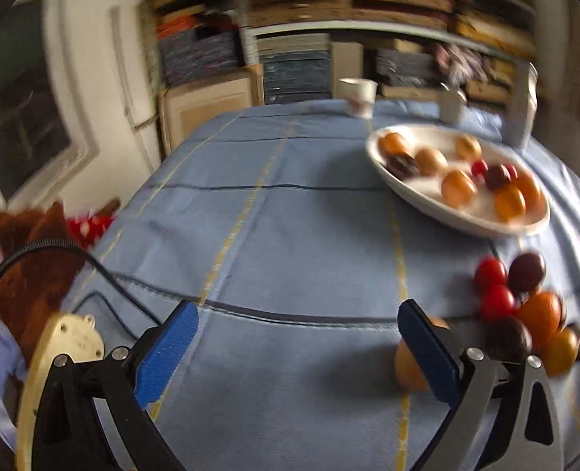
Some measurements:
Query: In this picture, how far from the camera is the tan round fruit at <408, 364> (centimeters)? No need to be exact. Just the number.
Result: 11
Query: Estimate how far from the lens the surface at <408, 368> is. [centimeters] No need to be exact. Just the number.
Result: 11
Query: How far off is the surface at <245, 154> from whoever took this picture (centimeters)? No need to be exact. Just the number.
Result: 38
